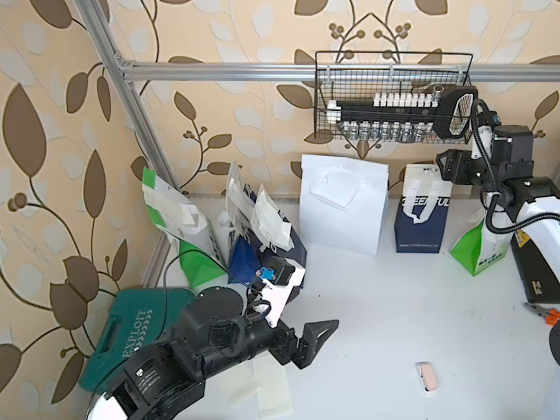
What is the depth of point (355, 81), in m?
0.937
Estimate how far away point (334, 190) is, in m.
1.025
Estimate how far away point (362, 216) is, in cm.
100.5
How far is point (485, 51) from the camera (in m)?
0.910
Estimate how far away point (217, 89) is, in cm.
99.4
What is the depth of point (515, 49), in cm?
90.7
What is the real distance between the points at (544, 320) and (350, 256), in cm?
51.3
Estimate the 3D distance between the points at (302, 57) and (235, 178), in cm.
32.6
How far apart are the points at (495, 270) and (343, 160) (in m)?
0.505
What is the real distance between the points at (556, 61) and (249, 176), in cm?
86.9
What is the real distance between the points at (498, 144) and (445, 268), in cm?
46.3
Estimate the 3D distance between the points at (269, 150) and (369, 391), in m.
0.709
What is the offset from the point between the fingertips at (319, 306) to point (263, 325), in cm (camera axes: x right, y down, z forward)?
-7.2, 1.0, -9.2
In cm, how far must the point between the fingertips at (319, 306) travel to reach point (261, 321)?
11.9
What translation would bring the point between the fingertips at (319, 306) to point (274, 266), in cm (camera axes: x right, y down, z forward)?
-5.5, -7.4, -11.0
